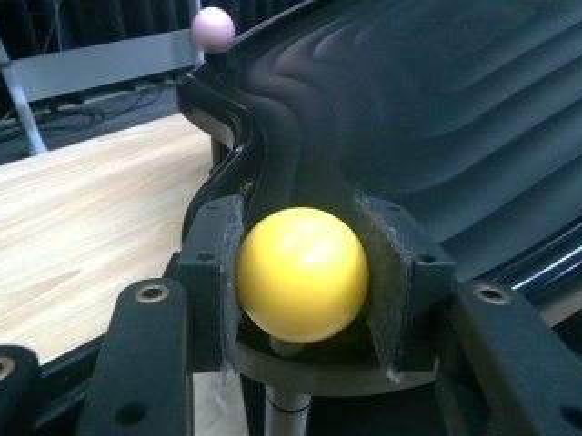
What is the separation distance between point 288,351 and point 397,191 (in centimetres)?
8.0

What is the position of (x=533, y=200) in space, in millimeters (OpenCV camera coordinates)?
(83, -6, 141)

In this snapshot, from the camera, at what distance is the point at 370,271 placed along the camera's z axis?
94 mm

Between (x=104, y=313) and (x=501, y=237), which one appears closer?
(x=501, y=237)

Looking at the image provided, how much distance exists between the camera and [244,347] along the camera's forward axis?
100 millimetres

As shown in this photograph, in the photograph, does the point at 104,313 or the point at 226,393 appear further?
the point at 104,313

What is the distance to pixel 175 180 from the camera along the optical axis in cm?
36.1

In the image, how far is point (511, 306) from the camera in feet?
0.230

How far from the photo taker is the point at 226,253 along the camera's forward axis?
81 millimetres

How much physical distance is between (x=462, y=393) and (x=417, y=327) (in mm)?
13

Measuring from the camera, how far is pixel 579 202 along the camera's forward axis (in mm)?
137

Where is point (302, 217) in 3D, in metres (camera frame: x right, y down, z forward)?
(0.003, 0.000, 0.095)

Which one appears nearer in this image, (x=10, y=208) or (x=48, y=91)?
(x=10, y=208)

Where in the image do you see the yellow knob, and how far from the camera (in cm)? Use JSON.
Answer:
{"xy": [301, 275], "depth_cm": 8.4}

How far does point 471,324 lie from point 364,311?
3.4 centimetres

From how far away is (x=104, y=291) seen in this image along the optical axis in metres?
0.254

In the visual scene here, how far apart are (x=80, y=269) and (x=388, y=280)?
0.824ft

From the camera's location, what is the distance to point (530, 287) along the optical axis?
4.15 inches
